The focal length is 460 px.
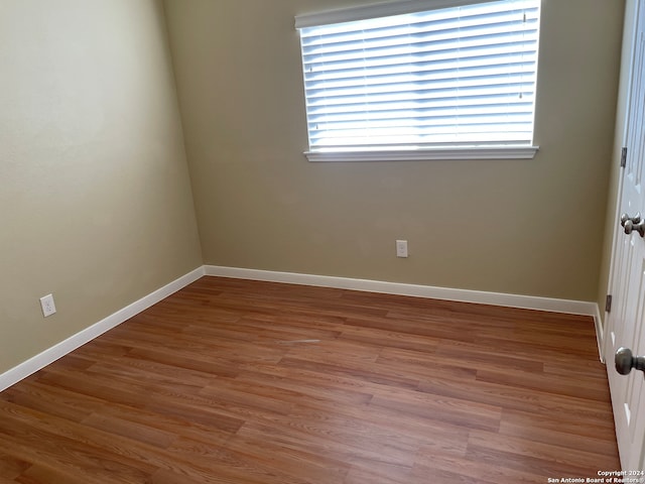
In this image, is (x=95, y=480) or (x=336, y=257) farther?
(x=336, y=257)

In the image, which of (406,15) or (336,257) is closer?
(406,15)

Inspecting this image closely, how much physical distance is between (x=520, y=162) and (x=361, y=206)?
102 cm

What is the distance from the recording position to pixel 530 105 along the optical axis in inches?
101

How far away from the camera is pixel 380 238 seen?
3.15 meters

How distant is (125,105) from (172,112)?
1.48ft

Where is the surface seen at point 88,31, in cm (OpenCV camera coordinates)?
(-139, -125, 273)

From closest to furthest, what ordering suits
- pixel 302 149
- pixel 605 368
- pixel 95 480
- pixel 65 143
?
pixel 95 480
pixel 605 368
pixel 65 143
pixel 302 149

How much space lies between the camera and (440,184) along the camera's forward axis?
9.42ft

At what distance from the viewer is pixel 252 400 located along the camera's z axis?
7.13ft

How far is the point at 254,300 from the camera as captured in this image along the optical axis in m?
3.29

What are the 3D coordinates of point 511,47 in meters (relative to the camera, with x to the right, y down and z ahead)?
(1.03, -1.05, 2.51)

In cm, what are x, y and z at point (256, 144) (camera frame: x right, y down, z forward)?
(-47, -70, 332)

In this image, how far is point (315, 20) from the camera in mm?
2848

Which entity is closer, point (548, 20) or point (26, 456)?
point (26, 456)

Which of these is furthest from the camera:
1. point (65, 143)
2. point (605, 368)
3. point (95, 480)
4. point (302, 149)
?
point (302, 149)

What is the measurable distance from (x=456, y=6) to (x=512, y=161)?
36.0 inches

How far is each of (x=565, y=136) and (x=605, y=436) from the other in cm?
153

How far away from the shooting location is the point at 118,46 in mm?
2945

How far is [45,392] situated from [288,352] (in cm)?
125

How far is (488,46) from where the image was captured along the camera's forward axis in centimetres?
255

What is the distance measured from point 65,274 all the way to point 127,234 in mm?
517

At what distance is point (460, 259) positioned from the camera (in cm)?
297
